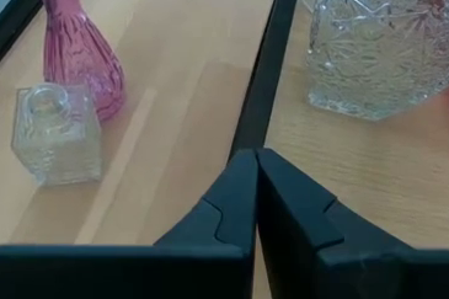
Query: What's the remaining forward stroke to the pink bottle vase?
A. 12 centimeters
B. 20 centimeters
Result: B
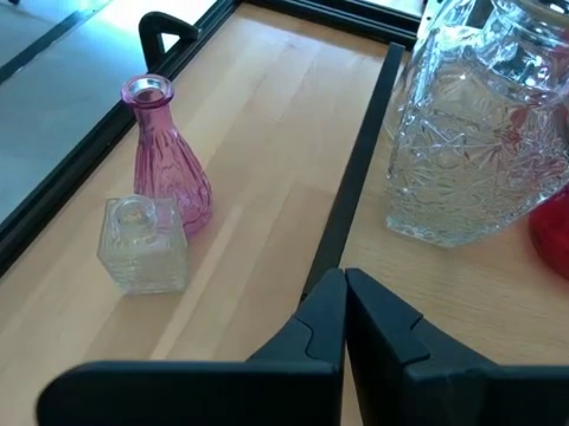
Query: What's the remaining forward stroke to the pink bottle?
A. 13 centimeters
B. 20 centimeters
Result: B
